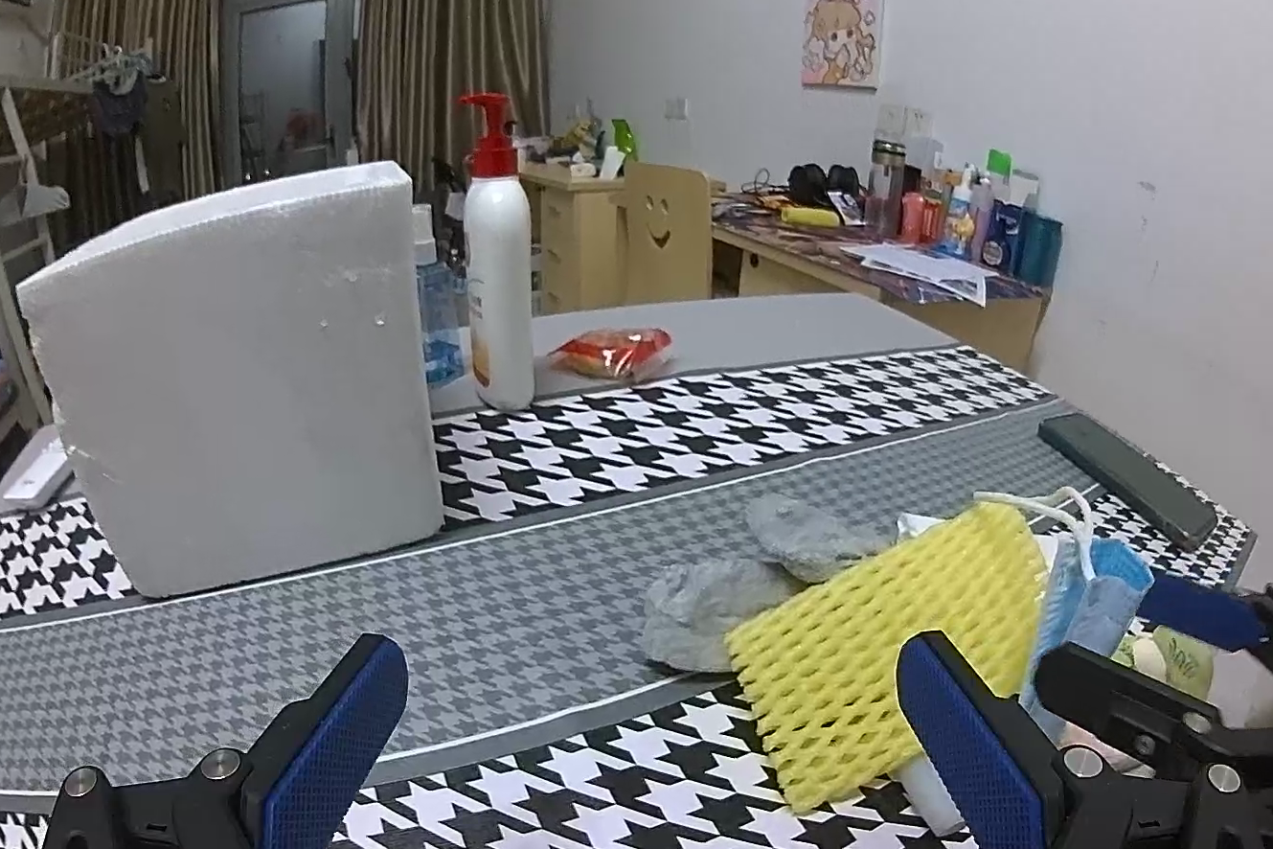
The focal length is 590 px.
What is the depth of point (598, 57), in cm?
252.5
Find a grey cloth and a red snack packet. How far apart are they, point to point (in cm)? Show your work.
Grey cloth: at (696, 603), depth ≈ 20.7 cm
Red snack packet: at (601, 353), depth ≈ 41.5 cm
Difference in the image plane ≈ 13.9 cm
Depth difference = 41.5 - 20.7 = 20.8 cm
Straight-line distance = √(difference in the image plane² + depth difference²) = √(13.9² + 20.8²) = 25.0 cm
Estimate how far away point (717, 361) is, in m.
0.462
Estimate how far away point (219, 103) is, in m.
2.340
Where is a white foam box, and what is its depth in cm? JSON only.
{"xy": [228, 353], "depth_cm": 17.5}
